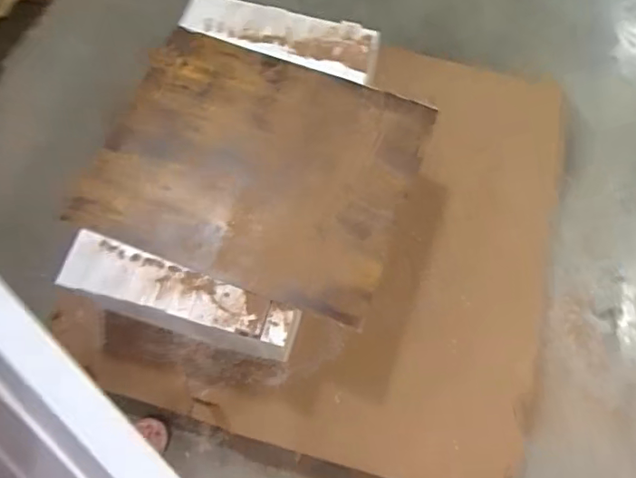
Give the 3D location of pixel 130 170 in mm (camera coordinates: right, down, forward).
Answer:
(-402, -147, 1119)

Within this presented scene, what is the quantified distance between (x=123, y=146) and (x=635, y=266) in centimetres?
135.7

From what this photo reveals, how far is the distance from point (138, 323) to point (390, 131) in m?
0.74

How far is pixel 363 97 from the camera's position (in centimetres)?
118.0

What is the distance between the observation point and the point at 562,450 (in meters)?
1.22

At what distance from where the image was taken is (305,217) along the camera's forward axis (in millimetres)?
1078

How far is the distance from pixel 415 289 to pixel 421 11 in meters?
1.14

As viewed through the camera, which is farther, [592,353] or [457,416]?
[592,353]

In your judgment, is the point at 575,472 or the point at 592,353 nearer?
the point at 575,472

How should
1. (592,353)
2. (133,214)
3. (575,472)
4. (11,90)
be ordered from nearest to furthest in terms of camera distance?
(133,214) → (575,472) → (592,353) → (11,90)

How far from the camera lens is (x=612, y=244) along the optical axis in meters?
1.45

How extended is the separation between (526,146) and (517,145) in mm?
29

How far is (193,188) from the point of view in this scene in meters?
1.11

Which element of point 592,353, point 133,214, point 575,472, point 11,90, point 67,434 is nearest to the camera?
point 67,434

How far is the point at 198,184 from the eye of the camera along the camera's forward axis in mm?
1111

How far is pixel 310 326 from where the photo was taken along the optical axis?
122.2 cm

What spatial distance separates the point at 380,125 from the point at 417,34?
2.958 feet

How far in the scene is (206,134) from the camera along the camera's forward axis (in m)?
1.15

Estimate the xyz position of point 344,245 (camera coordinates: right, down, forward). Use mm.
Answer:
(53, 13, 1040)

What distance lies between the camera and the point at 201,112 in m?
1.18

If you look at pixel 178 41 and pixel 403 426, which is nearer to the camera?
pixel 403 426

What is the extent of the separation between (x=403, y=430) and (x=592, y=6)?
4.997ft

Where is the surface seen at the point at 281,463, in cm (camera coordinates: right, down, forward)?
(-8.8, 53.3, 123.9)
